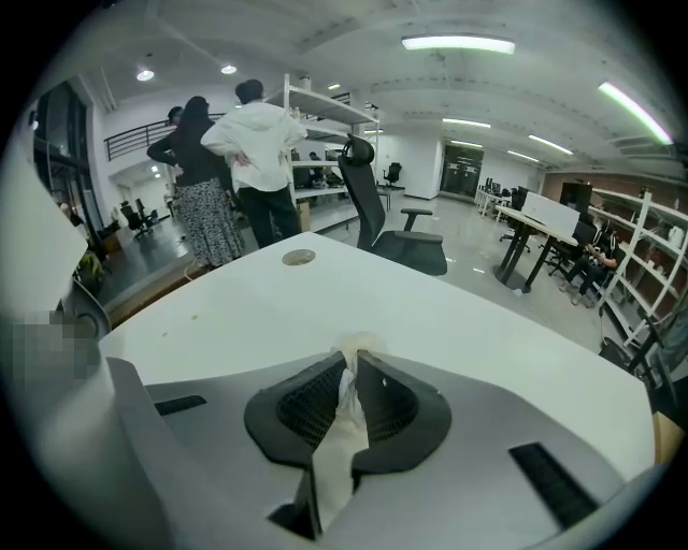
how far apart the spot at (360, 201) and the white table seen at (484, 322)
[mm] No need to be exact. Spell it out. eight hundred eleven millimetres
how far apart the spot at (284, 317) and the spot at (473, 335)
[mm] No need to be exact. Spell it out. two hundred five millimetres
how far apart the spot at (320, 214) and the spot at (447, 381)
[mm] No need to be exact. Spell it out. two thousand eight hundred ninety-two millimetres
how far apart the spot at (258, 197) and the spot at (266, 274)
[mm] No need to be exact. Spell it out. one thousand two hundred seventy-six millimetres
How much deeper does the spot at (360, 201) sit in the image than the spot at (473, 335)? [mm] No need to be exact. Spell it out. six hundred eighty millimetres
